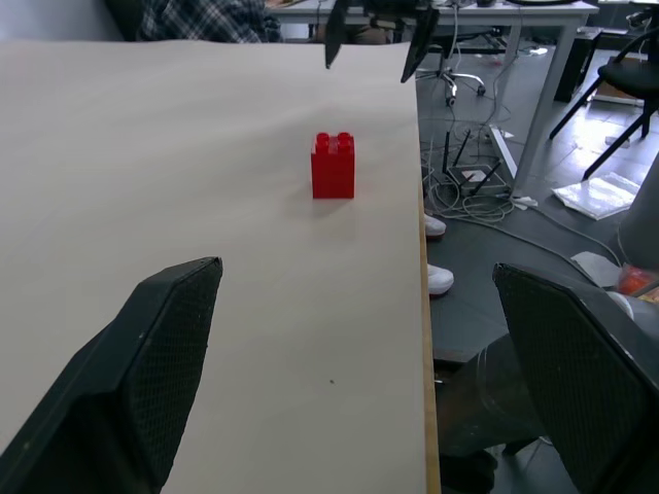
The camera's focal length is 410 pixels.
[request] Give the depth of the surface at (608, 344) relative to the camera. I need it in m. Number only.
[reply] 0.064
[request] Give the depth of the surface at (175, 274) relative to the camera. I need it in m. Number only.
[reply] 0.083
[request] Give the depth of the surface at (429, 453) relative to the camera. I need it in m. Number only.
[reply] 0.161
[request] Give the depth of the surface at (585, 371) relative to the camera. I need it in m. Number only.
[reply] 0.068
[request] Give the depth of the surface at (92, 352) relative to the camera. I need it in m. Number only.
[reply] 0.062
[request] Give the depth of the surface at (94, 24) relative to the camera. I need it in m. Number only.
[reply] 0.897
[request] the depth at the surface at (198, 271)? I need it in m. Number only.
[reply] 0.087
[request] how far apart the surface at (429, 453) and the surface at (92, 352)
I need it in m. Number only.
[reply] 0.141
